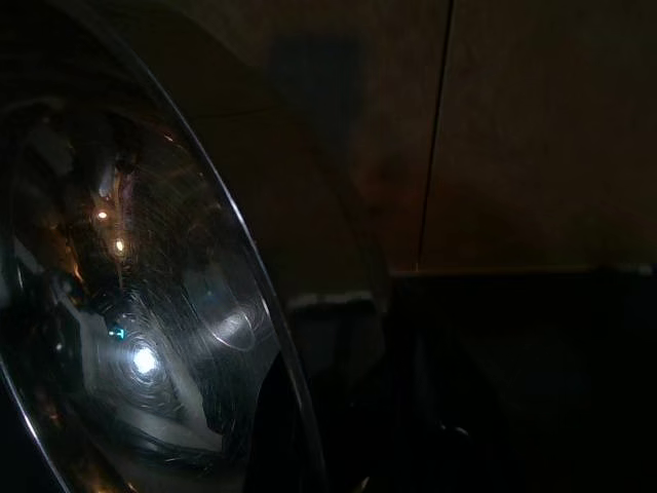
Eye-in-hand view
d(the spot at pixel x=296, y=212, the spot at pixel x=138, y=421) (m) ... 0.145
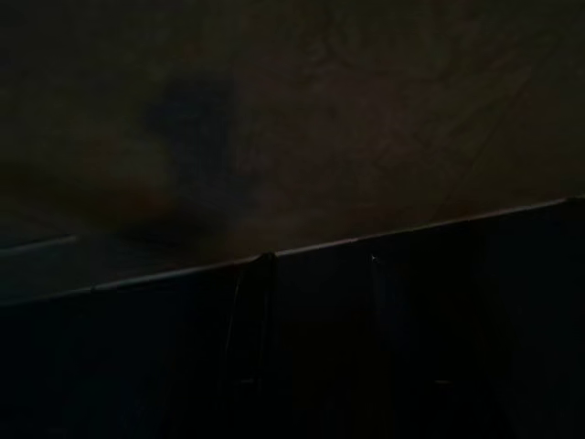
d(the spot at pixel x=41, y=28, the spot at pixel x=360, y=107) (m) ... 0.194
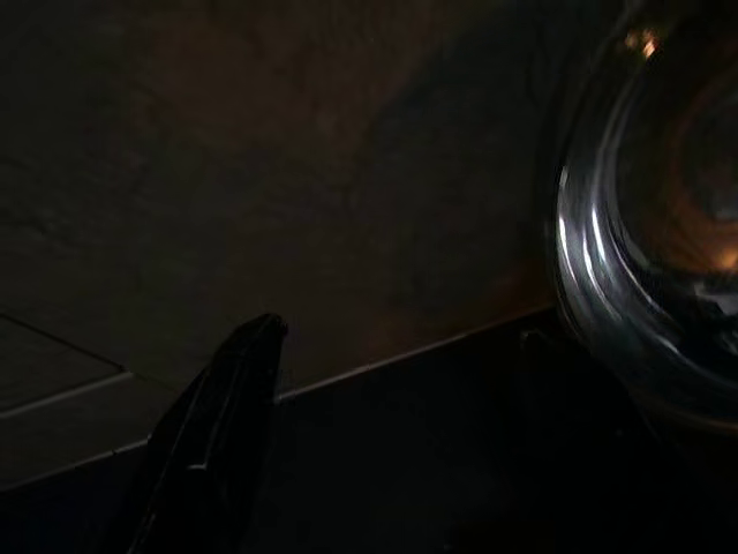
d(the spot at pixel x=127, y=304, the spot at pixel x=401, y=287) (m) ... 0.191
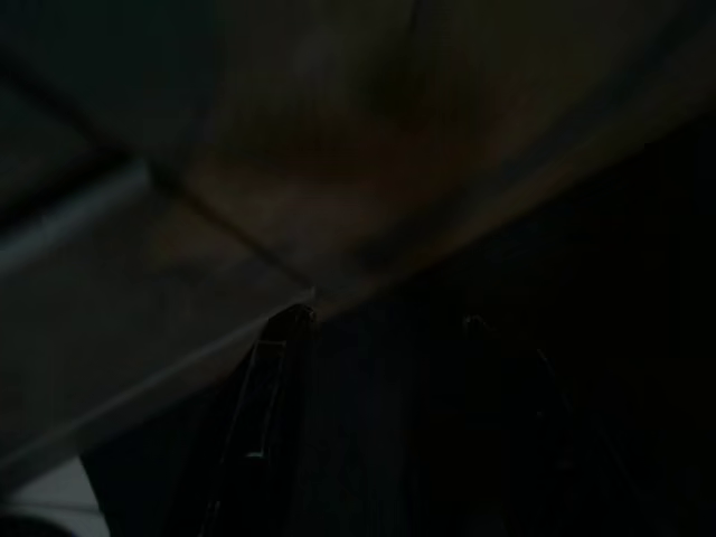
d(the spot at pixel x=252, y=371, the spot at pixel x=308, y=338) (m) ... 0.016
